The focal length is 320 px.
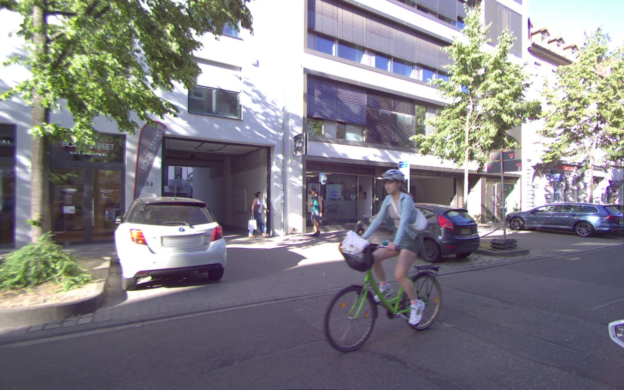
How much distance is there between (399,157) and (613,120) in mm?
9911

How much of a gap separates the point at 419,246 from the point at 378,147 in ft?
40.7

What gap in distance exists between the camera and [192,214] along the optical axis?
5.70 m

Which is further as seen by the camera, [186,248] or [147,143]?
[147,143]

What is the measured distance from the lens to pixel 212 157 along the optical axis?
18714 millimetres

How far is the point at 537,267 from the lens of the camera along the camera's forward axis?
24.1 ft

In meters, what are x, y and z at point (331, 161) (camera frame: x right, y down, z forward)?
(0.76, -1.60, 14.61)

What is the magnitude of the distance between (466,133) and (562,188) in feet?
69.4

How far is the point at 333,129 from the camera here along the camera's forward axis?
47.9ft

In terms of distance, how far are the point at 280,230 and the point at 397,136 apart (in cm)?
812

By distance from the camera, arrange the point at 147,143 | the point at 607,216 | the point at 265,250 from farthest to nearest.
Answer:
the point at 607,216, the point at 147,143, the point at 265,250

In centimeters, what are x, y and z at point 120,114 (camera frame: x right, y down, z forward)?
(-378, -156, 625)

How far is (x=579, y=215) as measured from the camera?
1432cm

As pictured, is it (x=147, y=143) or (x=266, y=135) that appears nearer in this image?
(x=147, y=143)

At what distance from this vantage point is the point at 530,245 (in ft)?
35.2

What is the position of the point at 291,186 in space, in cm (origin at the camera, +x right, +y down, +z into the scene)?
(-94, -44, 1317)

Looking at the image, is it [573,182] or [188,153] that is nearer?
[188,153]

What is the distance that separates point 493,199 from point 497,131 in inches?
442

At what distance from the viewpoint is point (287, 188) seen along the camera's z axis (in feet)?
43.1

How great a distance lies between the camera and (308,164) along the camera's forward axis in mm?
13830

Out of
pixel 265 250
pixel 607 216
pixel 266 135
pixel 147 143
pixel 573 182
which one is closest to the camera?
pixel 265 250

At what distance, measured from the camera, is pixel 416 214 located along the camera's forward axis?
3.53m

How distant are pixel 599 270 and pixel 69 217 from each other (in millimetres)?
17866
